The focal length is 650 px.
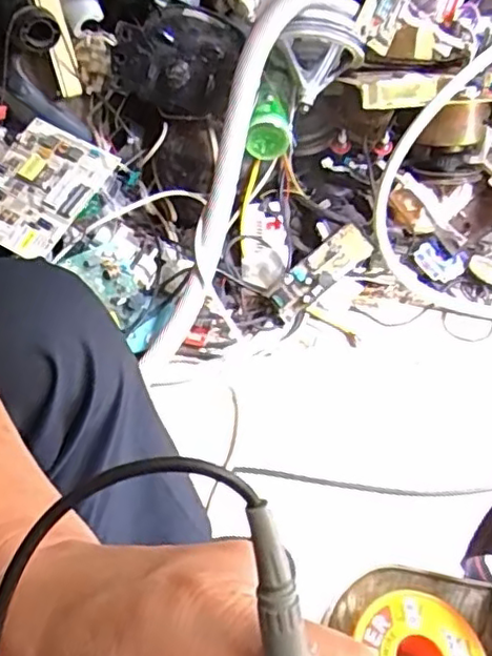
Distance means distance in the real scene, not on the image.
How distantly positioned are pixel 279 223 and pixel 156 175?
0.697 ft

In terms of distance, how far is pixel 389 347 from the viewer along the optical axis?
102.9 cm

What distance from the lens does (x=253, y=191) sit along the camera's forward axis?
1.034 m

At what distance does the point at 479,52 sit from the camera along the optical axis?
3.002ft

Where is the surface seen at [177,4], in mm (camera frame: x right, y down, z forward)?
(-104, -490, 947)

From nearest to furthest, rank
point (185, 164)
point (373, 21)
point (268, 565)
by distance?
1. point (268, 565)
2. point (373, 21)
3. point (185, 164)

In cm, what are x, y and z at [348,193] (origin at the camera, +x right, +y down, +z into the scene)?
(16.5, -21.8, 104.9)

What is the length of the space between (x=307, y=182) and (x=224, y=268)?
21.2 centimetres

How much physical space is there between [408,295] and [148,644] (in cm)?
94.5

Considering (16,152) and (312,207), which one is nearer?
(16,152)

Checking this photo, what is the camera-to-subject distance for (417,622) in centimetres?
29.3

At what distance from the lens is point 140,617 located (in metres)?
0.174

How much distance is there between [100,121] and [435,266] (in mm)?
598

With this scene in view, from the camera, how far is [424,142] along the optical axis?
101.0 centimetres

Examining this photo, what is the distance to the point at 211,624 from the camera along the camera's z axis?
16.9 cm

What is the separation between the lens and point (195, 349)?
97.8 centimetres

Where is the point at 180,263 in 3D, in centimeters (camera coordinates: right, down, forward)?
(-10.2, -10.2, 100.5)

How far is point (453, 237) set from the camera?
1.067 metres

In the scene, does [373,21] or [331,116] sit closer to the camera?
[373,21]

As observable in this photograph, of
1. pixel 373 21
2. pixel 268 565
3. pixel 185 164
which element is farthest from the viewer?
pixel 185 164

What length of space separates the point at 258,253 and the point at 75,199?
0.991 ft

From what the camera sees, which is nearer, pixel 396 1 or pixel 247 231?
pixel 396 1

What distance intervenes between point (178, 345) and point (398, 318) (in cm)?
35.5
